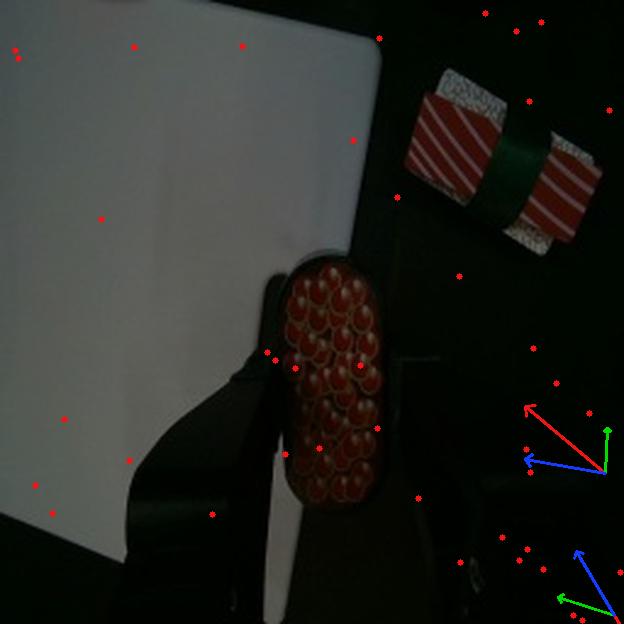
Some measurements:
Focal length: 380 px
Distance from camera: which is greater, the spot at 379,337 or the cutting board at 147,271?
the cutting board at 147,271
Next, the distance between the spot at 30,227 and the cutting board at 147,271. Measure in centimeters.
8.7 cm
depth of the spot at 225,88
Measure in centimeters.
23.2 cm
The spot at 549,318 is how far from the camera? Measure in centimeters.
21.2 cm
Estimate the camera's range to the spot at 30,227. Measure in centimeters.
26.3 cm
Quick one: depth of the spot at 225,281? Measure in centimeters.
24.9 cm
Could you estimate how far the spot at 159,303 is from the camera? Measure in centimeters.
25.9 cm
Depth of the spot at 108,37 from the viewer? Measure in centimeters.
24.0 cm
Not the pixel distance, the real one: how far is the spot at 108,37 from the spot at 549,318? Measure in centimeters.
29.5 cm
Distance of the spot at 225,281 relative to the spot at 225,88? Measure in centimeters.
8.9 cm
